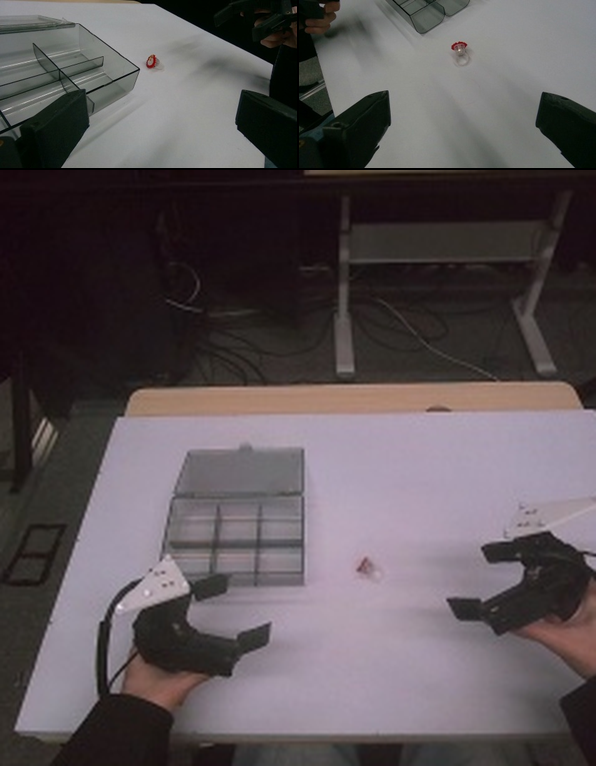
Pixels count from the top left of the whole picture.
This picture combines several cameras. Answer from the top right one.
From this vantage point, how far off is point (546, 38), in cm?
About 21.2 centimeters.
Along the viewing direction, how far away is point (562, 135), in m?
About 0.076 meters.
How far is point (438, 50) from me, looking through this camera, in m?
About 0.243 meters.
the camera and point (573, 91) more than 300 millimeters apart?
Nope.
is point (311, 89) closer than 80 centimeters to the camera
Nope.
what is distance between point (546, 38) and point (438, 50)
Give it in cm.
About 15.8 centimeters.
